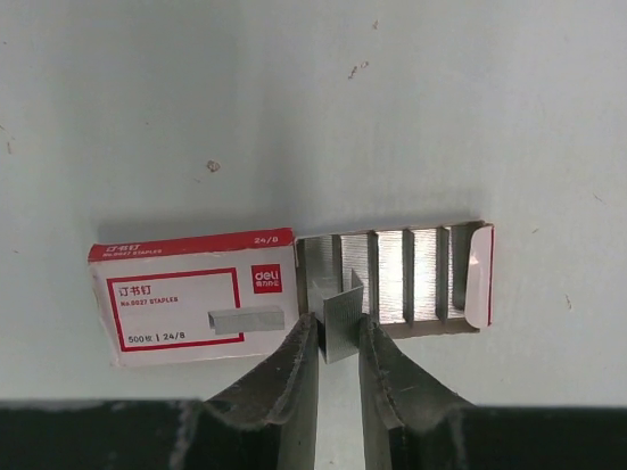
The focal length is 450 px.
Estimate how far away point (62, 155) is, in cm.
14.4
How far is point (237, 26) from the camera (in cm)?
14.0
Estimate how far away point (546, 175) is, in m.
0.159
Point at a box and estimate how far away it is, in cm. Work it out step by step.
Position in the image: (213, 296)
Opposite edges: (99, 307), (296, 289)
Apparent span = √((296 − 99)² + (307 − 289)²) = 198 px
True span ≈ 6.6 cm
Distance from the camera = focal length × true span / apparent span = 450 × 6.6 / 198 = 15.0 cm
